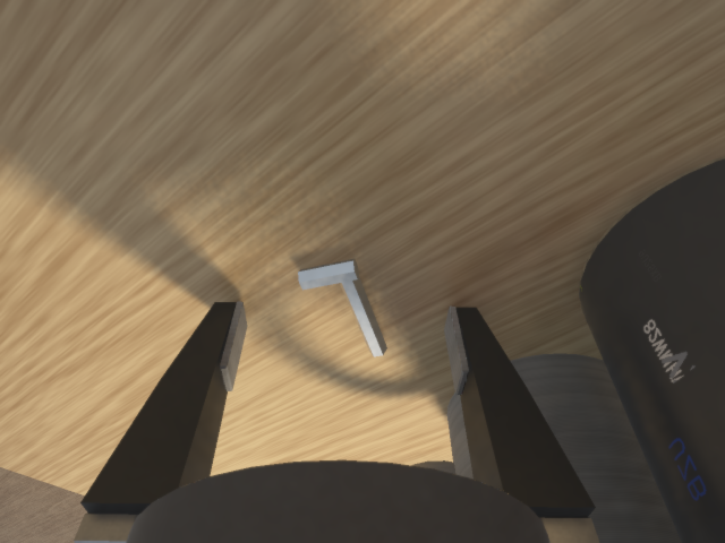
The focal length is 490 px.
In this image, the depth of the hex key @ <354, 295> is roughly 14.0 centimetres.
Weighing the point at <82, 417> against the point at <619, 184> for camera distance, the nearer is the point at <619, 184>.
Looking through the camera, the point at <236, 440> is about 21.2 centimetres away.
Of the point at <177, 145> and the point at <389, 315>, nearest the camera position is the point at <177, 145>.
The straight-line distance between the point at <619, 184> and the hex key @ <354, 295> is 7.5 centimetres.
